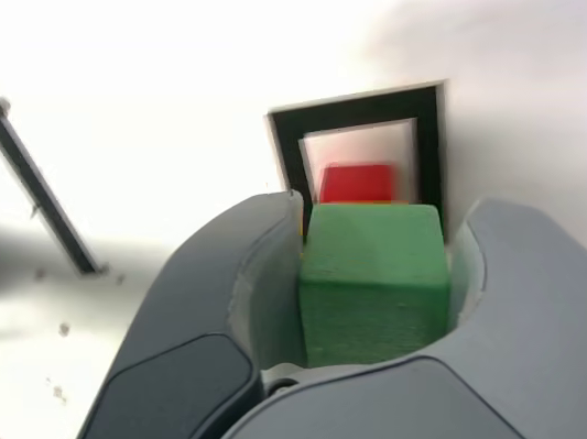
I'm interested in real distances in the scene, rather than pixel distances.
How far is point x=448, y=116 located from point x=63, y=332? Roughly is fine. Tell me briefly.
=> The straight-line distance between point x=448, y=116 and point x=63, y=332 is 38 cm.
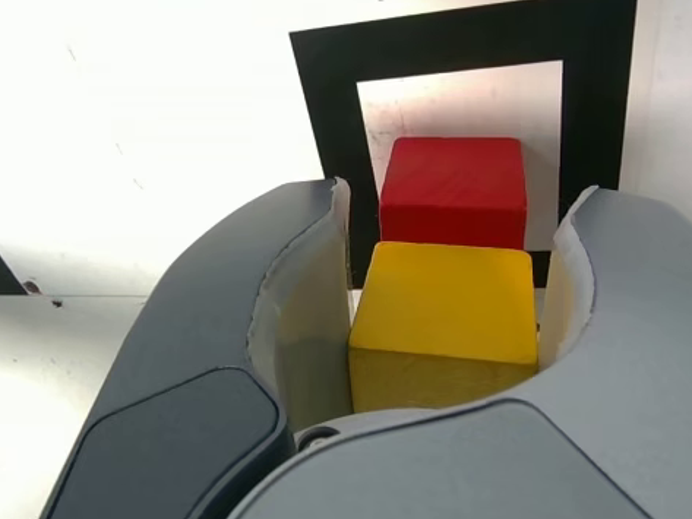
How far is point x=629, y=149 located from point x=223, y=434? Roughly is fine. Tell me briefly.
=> The straight-line distance between point x=629, y=149 and point x=223, y=434 is 16 cm.
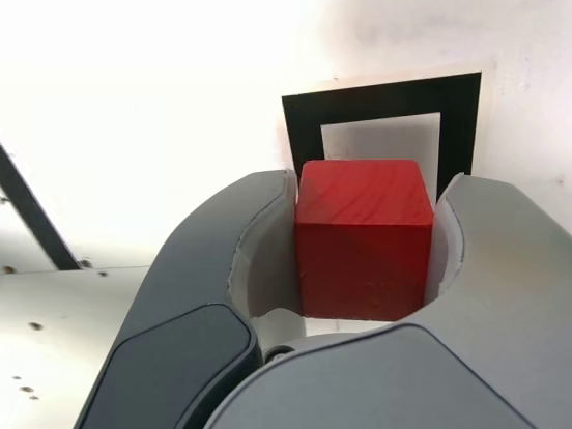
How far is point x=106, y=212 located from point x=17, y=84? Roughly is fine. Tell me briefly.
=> The straight-line distance between point x=106, y=212 and point x=17, y=84 is 9 cm.
